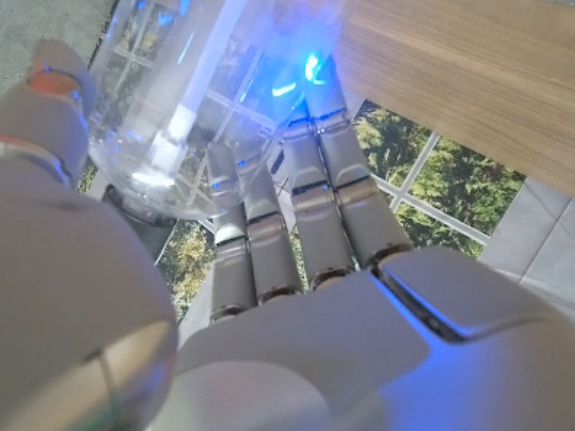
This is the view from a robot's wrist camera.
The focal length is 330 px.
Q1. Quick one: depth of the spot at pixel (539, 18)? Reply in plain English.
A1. About 22.1 cm from the camera.

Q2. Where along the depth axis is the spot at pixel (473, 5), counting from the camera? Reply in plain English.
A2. 24.1 cm from the camera.

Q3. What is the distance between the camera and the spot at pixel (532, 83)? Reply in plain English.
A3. 27.6 cm.

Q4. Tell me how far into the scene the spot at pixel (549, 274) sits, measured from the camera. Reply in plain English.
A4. The depth is 39.6 cm.

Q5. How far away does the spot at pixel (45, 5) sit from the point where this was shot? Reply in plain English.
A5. Depth: 71.4 cm.

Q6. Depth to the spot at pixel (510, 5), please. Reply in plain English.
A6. Looks like 22.4 cm.

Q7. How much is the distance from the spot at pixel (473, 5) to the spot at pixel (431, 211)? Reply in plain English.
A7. They're about 25.4 cm apart.

